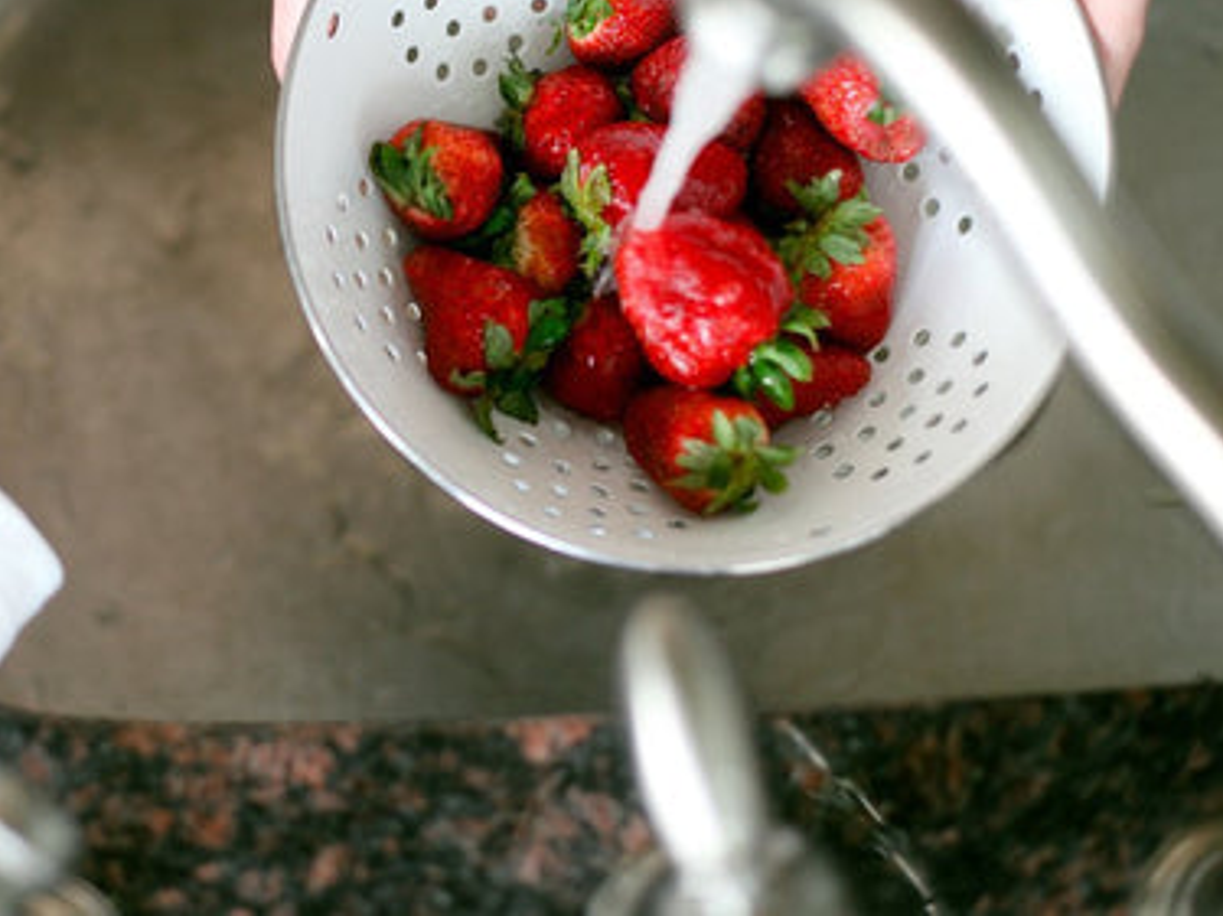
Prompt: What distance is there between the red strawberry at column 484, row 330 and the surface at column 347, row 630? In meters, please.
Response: About 0.140m

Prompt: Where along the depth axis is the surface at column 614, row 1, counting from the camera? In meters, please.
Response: About 0.655m

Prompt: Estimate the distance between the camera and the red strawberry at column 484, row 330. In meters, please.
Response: About 0.645m

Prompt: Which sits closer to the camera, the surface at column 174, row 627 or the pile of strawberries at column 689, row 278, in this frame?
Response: The pile of strawberries at column 689, row 278

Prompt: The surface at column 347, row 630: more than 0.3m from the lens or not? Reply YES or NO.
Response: YES

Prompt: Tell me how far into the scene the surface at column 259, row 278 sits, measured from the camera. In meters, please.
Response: About 0.783m

